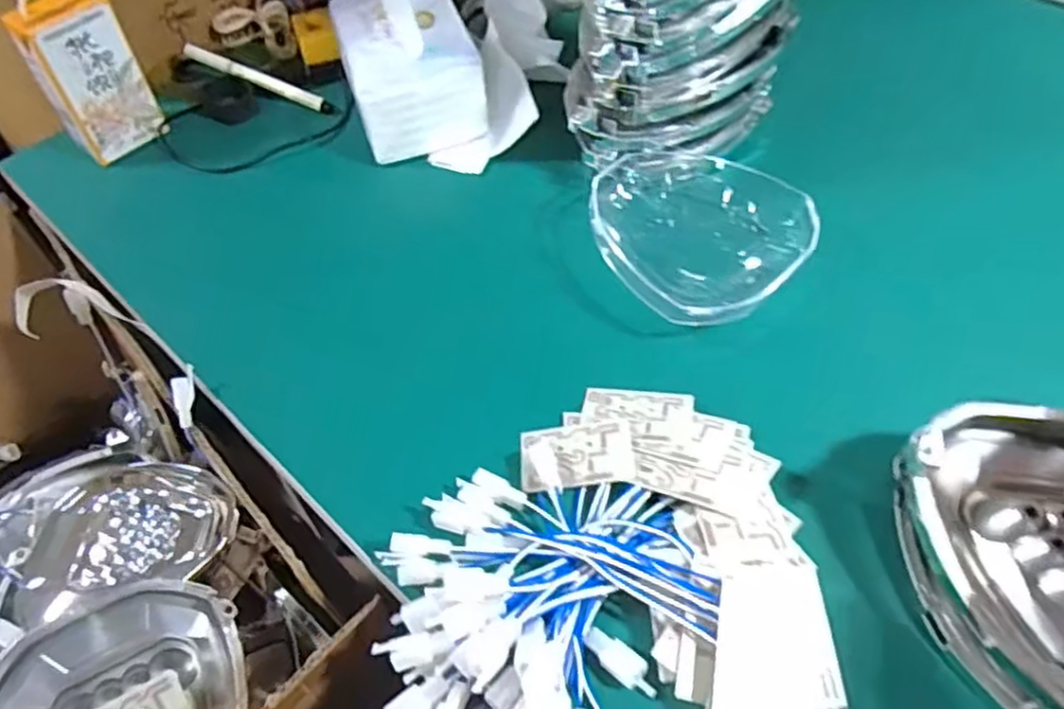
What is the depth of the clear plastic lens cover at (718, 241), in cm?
46.6
